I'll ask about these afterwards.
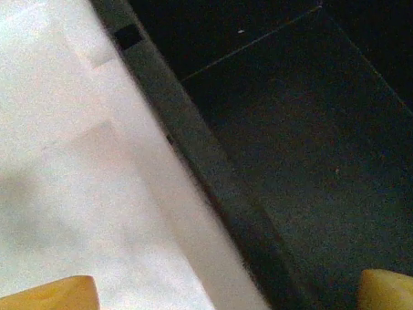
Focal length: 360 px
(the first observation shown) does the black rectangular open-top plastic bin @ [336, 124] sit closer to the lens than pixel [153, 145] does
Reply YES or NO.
NO

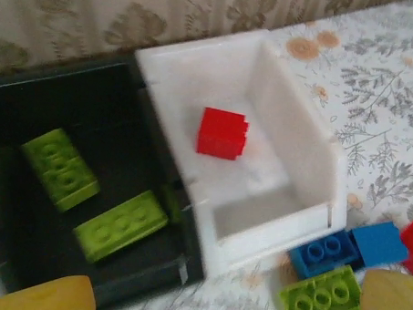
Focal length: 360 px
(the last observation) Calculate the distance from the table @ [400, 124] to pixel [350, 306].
Close to 8.6 inches.

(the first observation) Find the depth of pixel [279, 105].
Pixel [279, 105] sits about 6.9 inches away.

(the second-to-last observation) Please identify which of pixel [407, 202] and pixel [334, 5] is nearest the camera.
That's pixel [407, 202].

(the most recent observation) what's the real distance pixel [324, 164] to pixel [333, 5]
Just about 11.9 inches.

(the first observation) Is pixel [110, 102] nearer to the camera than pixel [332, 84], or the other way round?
Looks like pixel [110, 102].

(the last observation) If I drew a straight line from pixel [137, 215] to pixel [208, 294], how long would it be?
That's roughly 3.3 inches.

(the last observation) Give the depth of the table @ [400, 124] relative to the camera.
15.0 inches, roughly.

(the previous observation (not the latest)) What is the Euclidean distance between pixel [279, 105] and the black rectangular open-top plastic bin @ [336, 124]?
Just about 1.1 inches.

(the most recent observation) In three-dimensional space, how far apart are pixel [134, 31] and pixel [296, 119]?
Around 7.9 inches.

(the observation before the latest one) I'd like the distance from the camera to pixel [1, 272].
Pixel [1, 272] sits about 6.4 inches away.

